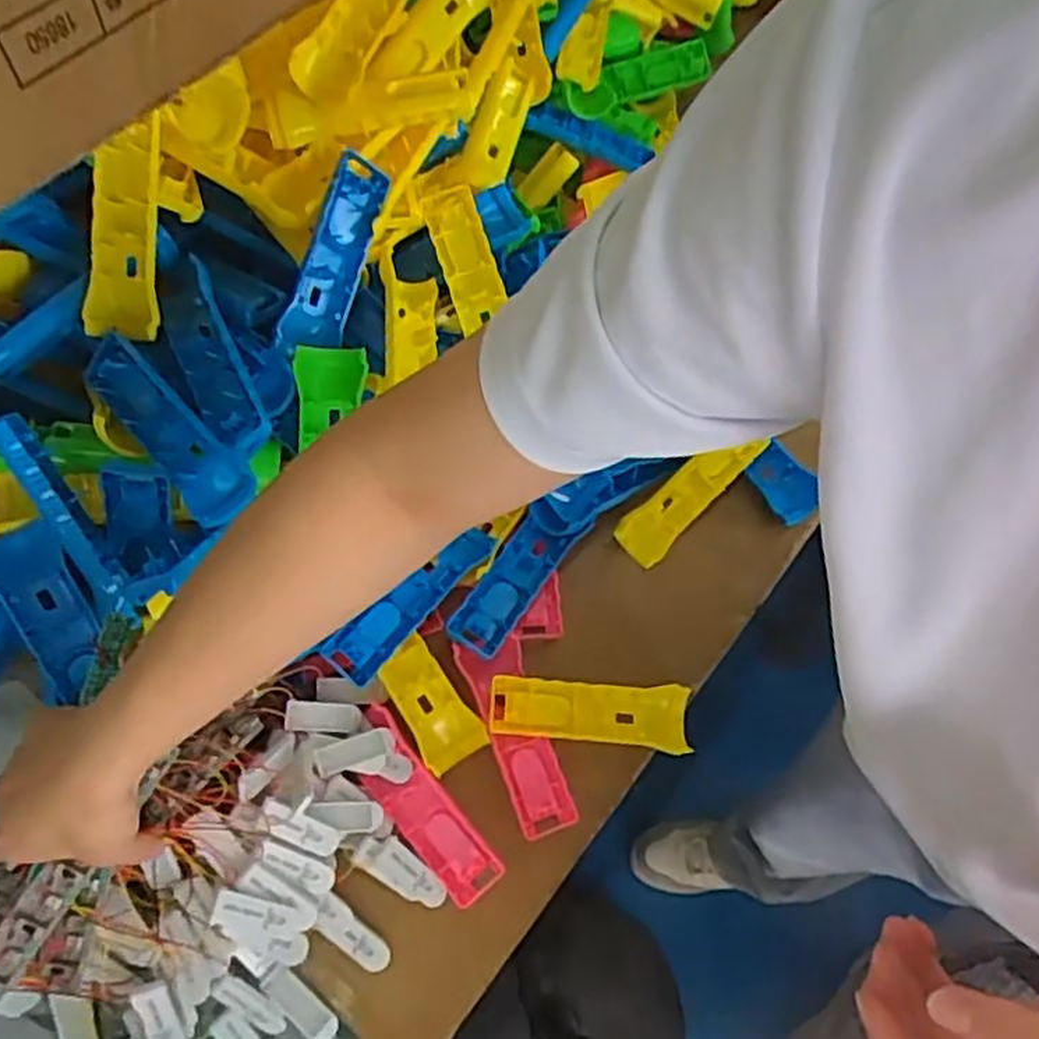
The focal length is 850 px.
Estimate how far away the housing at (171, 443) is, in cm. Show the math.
Endpoints: (91, 358), (243, 509)
Actual size ≈ 14.7 cm
Size in pixels = √((243 - 91)² + (509 - 358)²) = 214 px
Distance = focal length × actual size / size in pixels = 850 × 14.7 / 214 = 58.4 cm
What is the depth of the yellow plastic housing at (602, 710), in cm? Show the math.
Endpoints: (490, 710), (684, 720)
Actual size ≈ 15.0 cm
Size in pixels = √((684 - 490)² + (720 - 710)²) = 194 px
Distance = focal length × actual size / size in pixels = 850 × 15.0 / 194 = 65.7 cm
